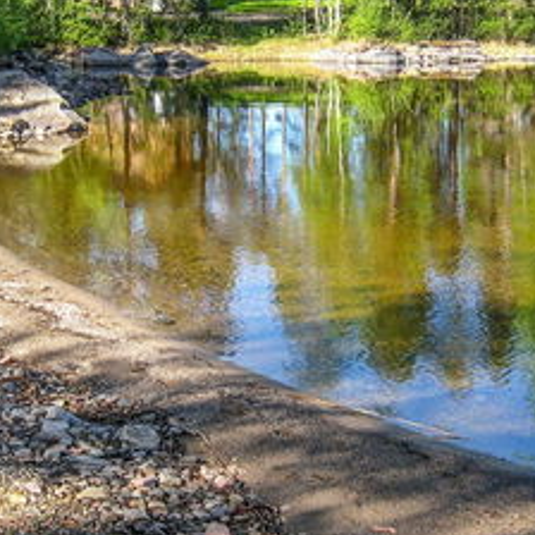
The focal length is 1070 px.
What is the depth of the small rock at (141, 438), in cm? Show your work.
Edge pixels: (117, 436), (160, 436)
Real span ~ 29.5 cm
Apparent span = 160 - 117 = 43 px
Distance = focal length * real span / apparent span = 1070 * 29.5 / 43 = 734.1 cm
